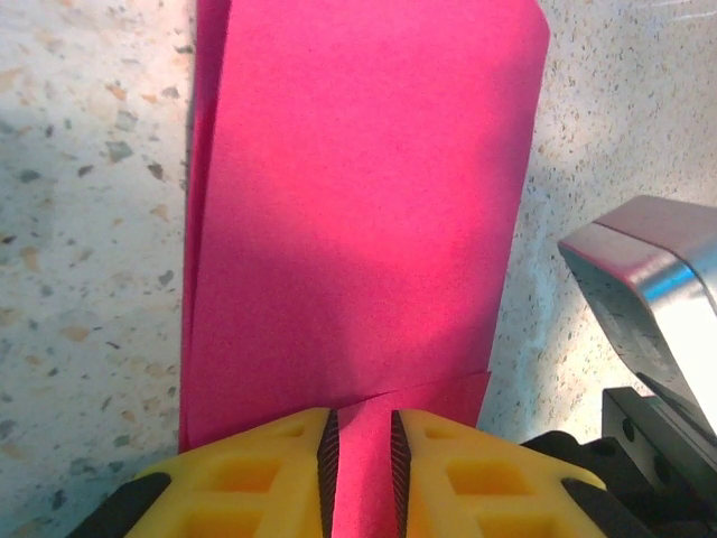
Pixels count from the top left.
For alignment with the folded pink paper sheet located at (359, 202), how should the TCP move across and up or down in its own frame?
left 0.2 centimetres and up 4.3 centimetres
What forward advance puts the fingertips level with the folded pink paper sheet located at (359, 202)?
2.2 centimetres
